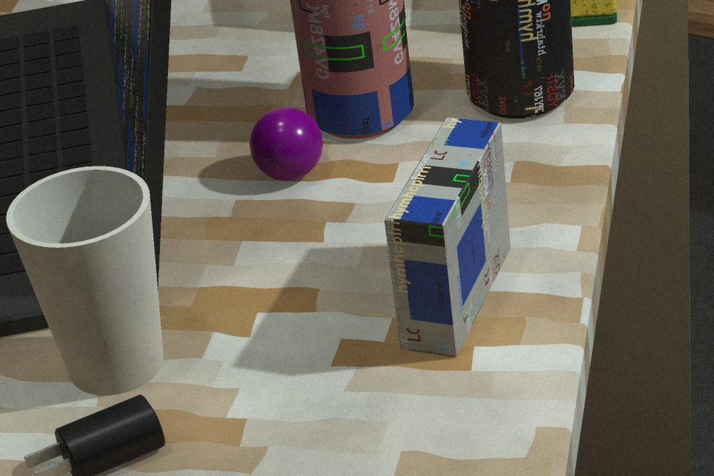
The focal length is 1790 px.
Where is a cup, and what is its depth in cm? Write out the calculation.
Pixel: (94, 274)
Opposite edges: (63, 171), (149, 380)
Apparent size = sqrt((149 - 63)^2 + (380 - 171)^2) = 226 px
Physical size ≈ 10.6 cm
Depth = focal length * physical size / apparent size = 1790 * 10.6 / 226 = 84.0 cm
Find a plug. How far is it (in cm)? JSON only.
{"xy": [102, 440], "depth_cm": 78.3}
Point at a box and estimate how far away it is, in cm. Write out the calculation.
Pixel: (448, 236)
Opposite edges: (439, 128), (456, 355)
Apparent size = sqrt((456 - 439)^2 + (355 - 128)^2) = 228 px
Physical size ≈ 10.9 cm
Depth = focal length * physical size / apparent size = 1790 * 10.9 / 228 = 85.6 cm
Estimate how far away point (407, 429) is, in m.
0.80
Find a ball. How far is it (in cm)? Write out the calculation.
Pixel: (285, 143)
Opposite edges: (286, 107), (286, 180)
Apparent size = 180 - 107 = 73 px
Physical size ≈ 3.9 cm
Depth = focal length * physical size / apparent size = 1790 * 3.9 / 73 = 95.6 cm
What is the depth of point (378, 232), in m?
0.93
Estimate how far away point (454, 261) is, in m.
0.81
